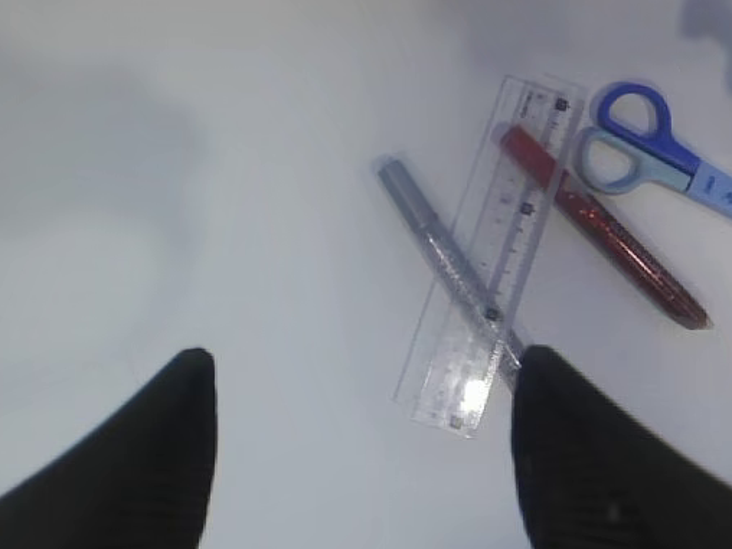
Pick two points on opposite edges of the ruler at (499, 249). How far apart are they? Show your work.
Actual size ≈ 17.0 cm
Edge pixels: (440, 427), (556, 80)
Apparent size = √((556 - 440)² + (427 - 80)²) = 366 px
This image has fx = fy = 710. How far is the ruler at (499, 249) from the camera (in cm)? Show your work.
Depth = focal length × actual size / apparent size = 710 × 17.0 / 366 = 33.0 cm
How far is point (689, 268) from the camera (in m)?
0.341
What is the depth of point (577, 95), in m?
0.336
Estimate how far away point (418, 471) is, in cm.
32.4
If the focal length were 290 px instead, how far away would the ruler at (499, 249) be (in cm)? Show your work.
Depth = focal length × actual size / apparent size = 290 × 17.0 / 366 = 13.5 cm
